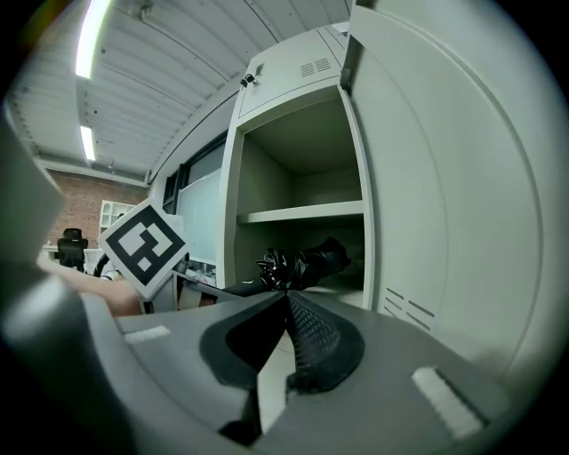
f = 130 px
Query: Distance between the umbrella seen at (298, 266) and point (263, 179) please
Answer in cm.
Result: Roughly 27.9cm
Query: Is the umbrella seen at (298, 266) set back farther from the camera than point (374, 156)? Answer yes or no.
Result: Yes
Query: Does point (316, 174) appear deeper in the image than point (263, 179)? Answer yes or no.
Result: Yes
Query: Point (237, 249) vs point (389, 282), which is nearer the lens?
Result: Point (389, 282)
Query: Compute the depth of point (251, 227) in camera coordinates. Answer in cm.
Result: Roughly 32.8cm
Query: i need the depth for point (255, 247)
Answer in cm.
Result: Roughly 33.6cm
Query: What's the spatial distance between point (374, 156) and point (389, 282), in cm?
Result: Roughly 14.3cm
